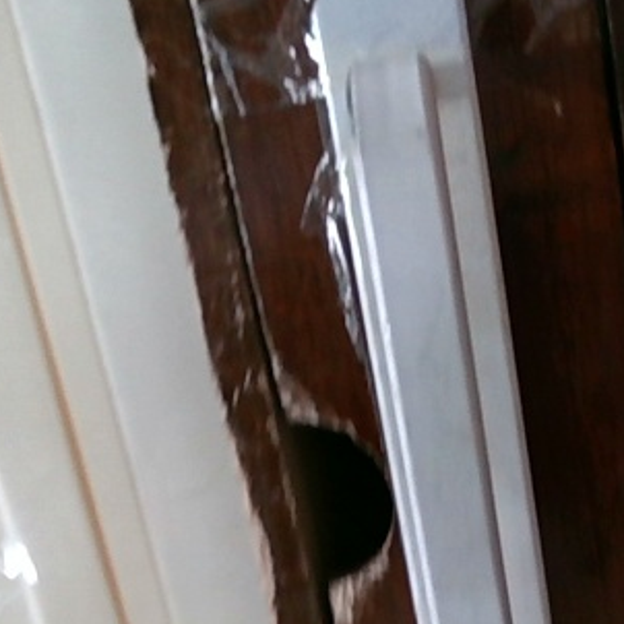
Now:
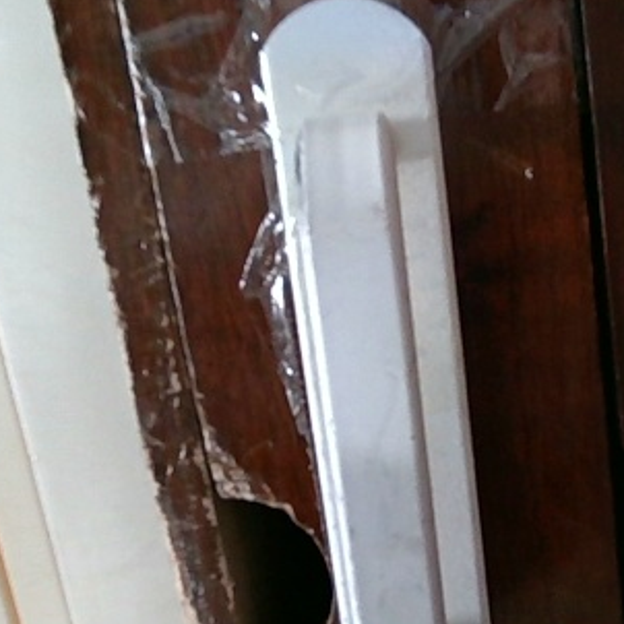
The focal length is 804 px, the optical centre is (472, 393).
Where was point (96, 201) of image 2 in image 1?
[166, 149]
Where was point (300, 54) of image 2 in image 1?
[346, 8]
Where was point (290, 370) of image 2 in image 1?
[348, 300]
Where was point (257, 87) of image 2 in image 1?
[310, 42]
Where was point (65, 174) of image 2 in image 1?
[139, 130]
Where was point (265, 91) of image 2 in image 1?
[316, 44]
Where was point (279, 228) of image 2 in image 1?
[333, 170]
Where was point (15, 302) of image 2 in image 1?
[96, 248]
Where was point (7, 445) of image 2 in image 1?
[91, 379]
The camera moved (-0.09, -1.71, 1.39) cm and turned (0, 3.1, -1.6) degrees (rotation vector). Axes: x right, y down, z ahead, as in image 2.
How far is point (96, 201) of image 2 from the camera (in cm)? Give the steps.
In image 1: (166, 149)
Lens distortion: small
With the camera's turn undone = (166, 149) rotated by (0, -3.1, 1.6) degrees = (122, 134)
Shift in y = 134 - 201 = -67 px
Pixels from centre = 134 - 393 = -259 px
Depth = (focal length * move down - pixels from centre * move ahead) / shift = (804 * (-1.71) - (-259) * 1.39) / (-67) = (-1374.84 - (-360.01)) / (-67) = -1014.83 / (-67) = 15.1 cm
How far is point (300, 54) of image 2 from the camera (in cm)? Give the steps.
In image 1: (346, 8)
Lens distortion: small
With the camera's turn undone = (346, 8) rotated by (0, -3.1, 1.6) degrees = (312, 0)
Shift in y = 0 - 54 = -54 px
Pixels from centre = 0 - 393 = -393 px
Depth = (focal length * move down - pixels from centre * move ahead) / shift = (804 * (-1.71) - (-393) * 1.39) / (-54) = (-1374.84 - (-546.27)) / (-54) = -828.57 / (-54) = 15.3 cm
